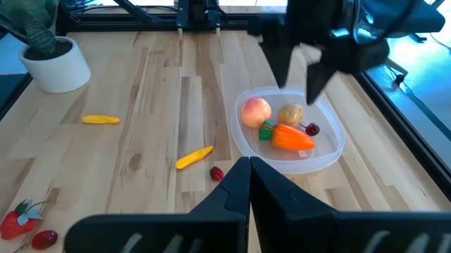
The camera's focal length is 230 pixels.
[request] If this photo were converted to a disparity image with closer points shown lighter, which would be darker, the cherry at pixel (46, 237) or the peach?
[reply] the peach
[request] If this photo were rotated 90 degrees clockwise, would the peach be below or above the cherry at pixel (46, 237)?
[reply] below
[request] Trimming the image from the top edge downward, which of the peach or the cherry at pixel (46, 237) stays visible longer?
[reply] the cherry
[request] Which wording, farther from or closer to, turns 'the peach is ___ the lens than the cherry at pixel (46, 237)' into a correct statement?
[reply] farther from
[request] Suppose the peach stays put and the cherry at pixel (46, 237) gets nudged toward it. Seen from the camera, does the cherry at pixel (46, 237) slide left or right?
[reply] right
